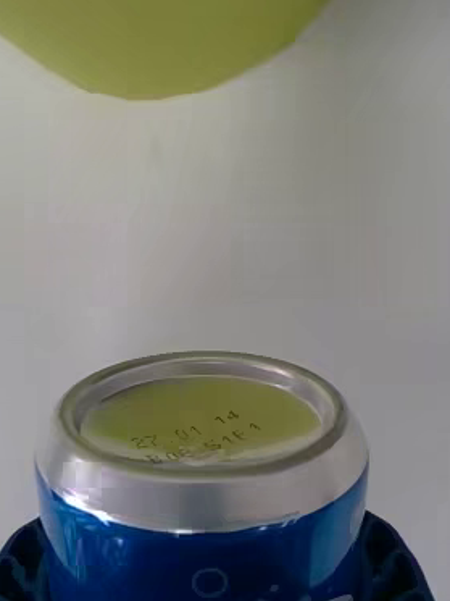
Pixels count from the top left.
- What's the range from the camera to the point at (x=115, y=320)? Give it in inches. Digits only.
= 9.0
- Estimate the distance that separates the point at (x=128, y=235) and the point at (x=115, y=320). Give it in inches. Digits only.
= 1.2
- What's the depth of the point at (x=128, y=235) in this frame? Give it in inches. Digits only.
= 9.1
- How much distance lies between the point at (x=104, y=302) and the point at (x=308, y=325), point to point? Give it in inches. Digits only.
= 2.9
